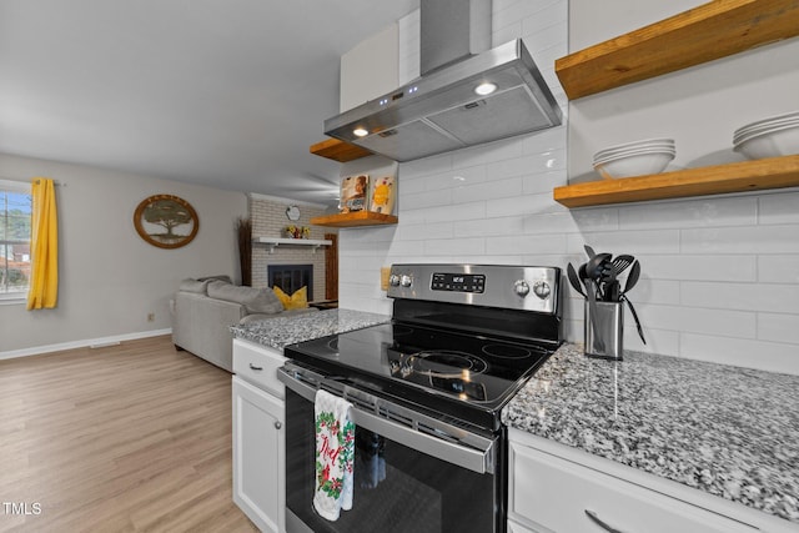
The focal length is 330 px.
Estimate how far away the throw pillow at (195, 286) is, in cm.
402.0
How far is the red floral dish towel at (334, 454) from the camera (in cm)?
92.5
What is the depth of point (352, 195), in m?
1.87
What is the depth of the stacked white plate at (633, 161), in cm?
93.2
